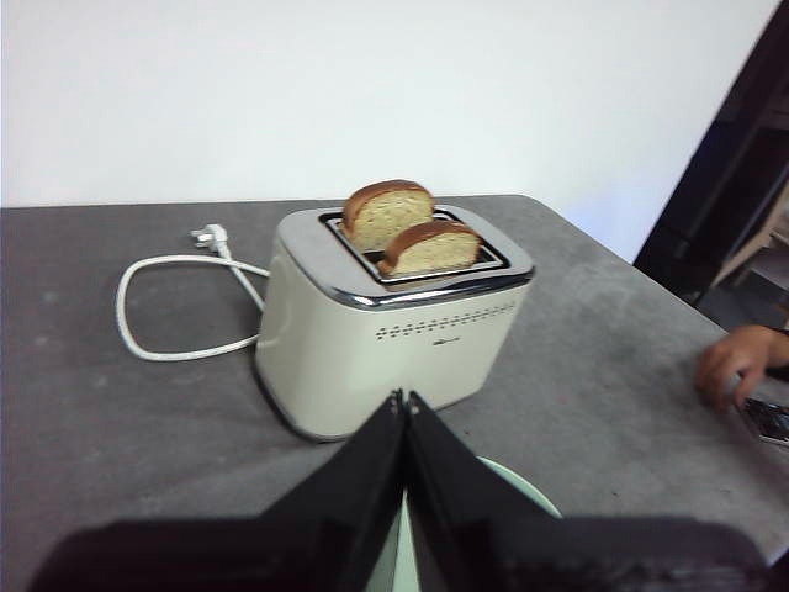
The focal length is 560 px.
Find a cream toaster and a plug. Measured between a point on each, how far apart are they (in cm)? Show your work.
Cream toaster: pixel (351, 333), depth ≈ 45.3 cm
Plug: pixel (212, 237), depth ≈ 74.9 cm
Offset across the image ≈ 23.9 cm
Depth offset = 74.9 - 45.3 = 29.6 cm
Straight-line distance = √(offset across the image² + depth offset²) = √(23.9² + 29.6²) = 38.0 cm
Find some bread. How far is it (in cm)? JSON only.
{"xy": [385, 209], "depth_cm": 52.6}
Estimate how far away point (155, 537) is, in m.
0.055
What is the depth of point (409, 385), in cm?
53.3
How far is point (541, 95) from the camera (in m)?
1.131
